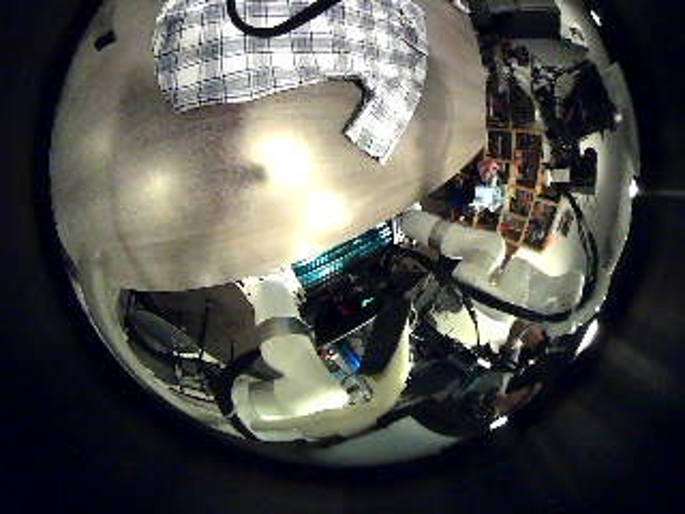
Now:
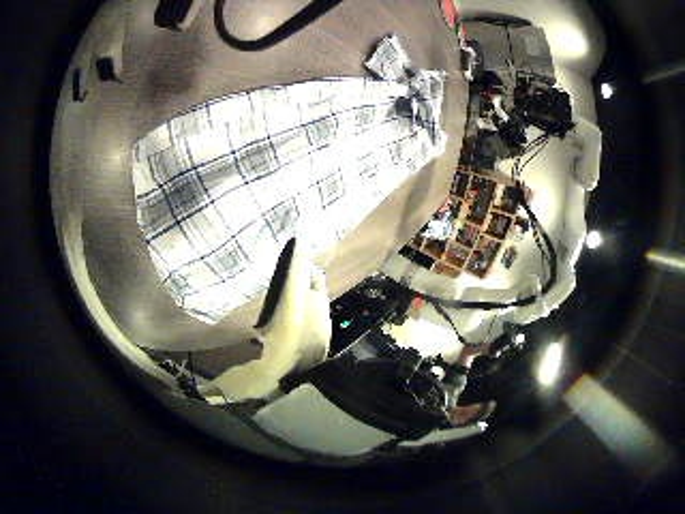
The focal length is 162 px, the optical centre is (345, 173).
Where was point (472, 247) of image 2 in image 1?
[527, 216]
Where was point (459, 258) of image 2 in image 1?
[514, 230]
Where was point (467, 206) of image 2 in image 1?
[516, 168]
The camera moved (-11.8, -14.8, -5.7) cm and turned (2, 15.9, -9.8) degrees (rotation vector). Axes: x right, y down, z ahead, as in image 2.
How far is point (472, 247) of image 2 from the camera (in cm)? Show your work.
Match in image 1: (527, 216)
Lens distortion: too large to triangulate
Depth by eye ≈ 185.3 cm
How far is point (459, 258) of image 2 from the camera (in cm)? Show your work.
Match in image 1: (514, 230)
Lens distortion: too large to triangulate
Depth by eye ≈ 215.6 cm
